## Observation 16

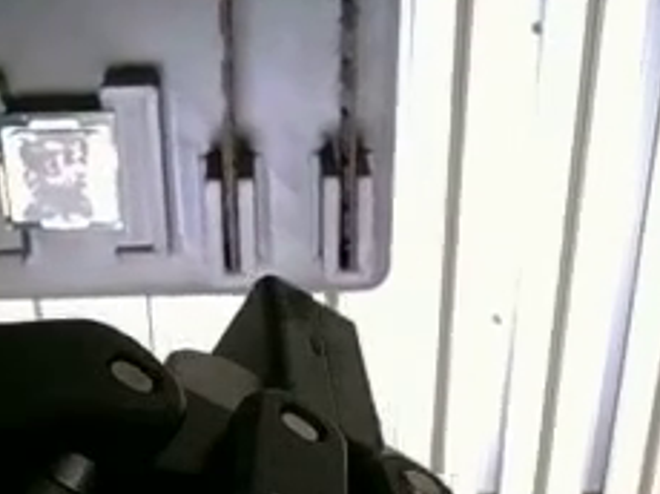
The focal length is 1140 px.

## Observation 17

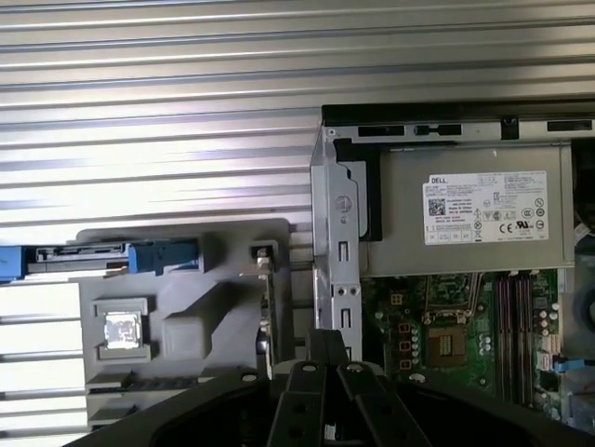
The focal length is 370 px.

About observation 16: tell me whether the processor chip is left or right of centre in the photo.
left

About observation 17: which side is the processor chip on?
left

